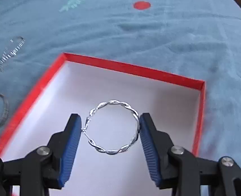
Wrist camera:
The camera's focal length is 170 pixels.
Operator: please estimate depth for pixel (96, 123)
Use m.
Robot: 0.219 meters, roughly.
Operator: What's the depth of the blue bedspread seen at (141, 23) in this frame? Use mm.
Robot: 329 millimeters or so.
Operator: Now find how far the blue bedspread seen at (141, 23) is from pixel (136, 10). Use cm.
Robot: It's about 6.6 centimeters.
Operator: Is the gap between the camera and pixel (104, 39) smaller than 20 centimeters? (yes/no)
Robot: no
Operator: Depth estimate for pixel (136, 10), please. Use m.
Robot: Maybe 0.368 meters.
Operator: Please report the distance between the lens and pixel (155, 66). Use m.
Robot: Maybe 0.261 meters.
